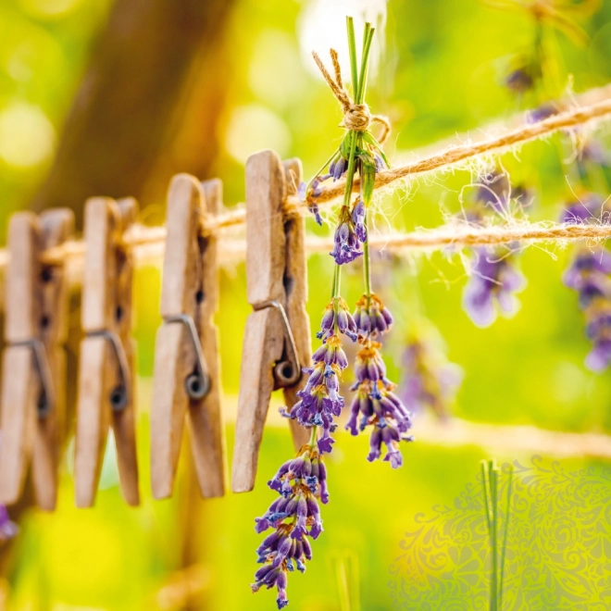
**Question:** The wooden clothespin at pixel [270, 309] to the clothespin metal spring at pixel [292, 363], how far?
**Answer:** 1.3 centimeters

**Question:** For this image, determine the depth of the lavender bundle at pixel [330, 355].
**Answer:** 19.5 centimeters

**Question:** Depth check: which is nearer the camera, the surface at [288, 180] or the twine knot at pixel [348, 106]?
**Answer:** the twine knot at pixel [348, 106]

